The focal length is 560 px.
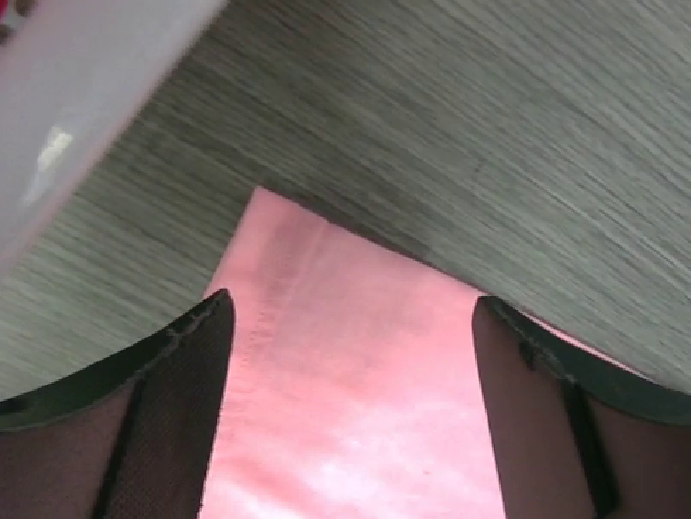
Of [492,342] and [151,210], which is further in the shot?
[151,210]

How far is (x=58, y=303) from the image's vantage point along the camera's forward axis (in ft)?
0.55

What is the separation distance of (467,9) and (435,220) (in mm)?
65

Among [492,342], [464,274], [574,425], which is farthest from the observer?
[464,274]

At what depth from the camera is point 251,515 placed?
0.628 feet

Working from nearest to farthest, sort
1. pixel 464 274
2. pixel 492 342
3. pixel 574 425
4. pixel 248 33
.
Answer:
pixel 574 425, pixel 492 342, pixel 248 33, pixel 464 274

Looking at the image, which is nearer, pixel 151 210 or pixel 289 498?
pixel 151 210

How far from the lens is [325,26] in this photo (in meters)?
0.16

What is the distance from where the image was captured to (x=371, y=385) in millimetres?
187

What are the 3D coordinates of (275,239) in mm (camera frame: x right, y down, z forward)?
(-21, -6, 172)

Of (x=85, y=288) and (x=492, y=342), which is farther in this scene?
(x=85, y=288)

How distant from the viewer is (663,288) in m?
0.19

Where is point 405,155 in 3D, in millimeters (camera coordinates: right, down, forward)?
(19, -32, 171)

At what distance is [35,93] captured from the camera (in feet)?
0.19

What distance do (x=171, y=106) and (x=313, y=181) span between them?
46mm

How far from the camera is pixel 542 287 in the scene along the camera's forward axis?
0.611 ft

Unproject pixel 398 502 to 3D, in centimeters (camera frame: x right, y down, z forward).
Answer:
(1.9, 8.6, 19.7)

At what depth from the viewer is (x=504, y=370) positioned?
0.391ft

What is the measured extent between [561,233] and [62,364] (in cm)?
16.4

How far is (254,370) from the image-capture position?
0.592 ft

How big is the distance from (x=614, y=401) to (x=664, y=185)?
137 millimetres

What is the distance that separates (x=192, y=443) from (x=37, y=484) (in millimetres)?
56

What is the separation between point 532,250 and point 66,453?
15.3 centimetres
